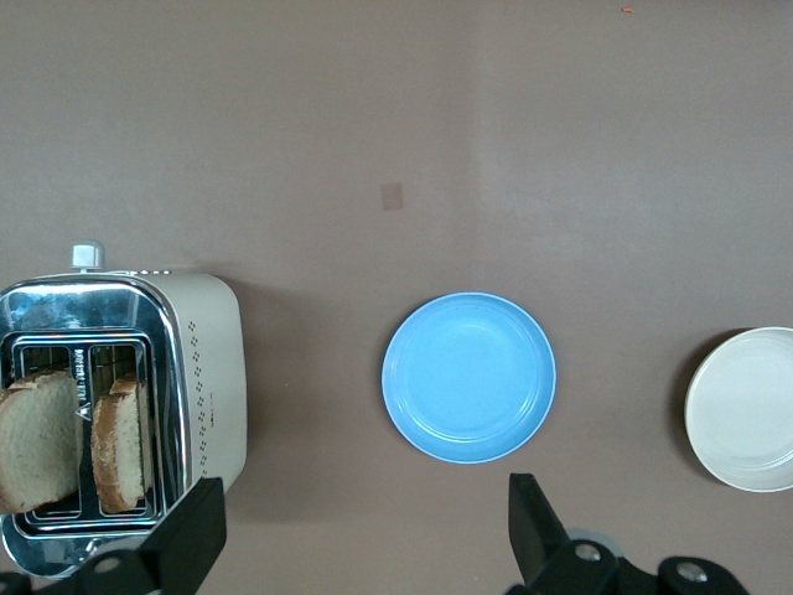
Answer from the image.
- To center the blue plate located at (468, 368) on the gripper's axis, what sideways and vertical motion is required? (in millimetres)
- 90 mm to the right, then 50 mm down
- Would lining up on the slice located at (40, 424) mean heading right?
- no
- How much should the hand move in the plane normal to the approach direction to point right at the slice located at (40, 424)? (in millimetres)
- 270 mm to the left, then 50 mm down
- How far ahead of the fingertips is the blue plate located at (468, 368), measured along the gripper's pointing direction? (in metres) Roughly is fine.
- 0.40 m
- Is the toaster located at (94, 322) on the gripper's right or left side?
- left
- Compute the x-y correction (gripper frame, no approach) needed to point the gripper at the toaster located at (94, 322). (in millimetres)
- 230 mm to the left, then 28 mm up
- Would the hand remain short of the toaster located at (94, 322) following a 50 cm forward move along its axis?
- no
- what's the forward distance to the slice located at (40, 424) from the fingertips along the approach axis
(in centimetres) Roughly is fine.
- 20 cm
